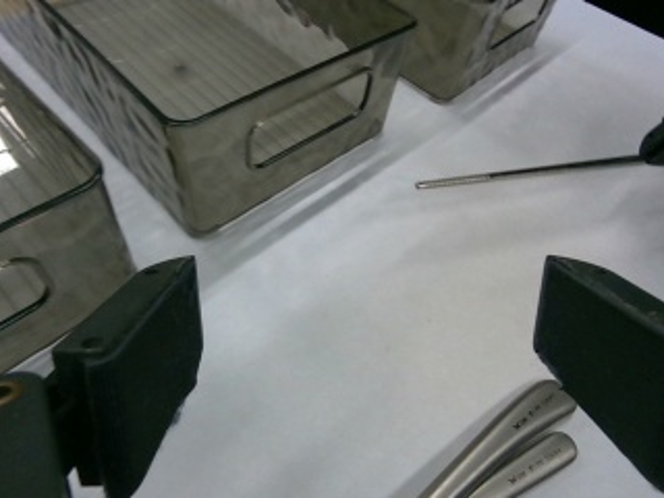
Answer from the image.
What's the extra depth of pixel (507, 113) beyond pixel (266, 98)? No need to be exact. Write numbers in words. Fourteen centimetres
Kindly provide the distance between pixel (333, 229) and pixel (102, 413). No need to be exact. Write numbers in words. Nineteen centimetres
What distance is there between pixel (187, 135) and pixel (488, 160)? No need to be exact. Write numbers in words. Twenty centimetres
Which one is more distant from the lens: pixel (187, 135) or pixel (333, 229)? Pixel (333, 229)
What's the distance to pixel (303, 303) from the camera position? No need to be exact. Write numbers in words. Twenty-two centimetres
Say how far pixel (507, 113) is from pixel (266, 98). No need to be exact. Write numbers in words. Twenty-two centimetres
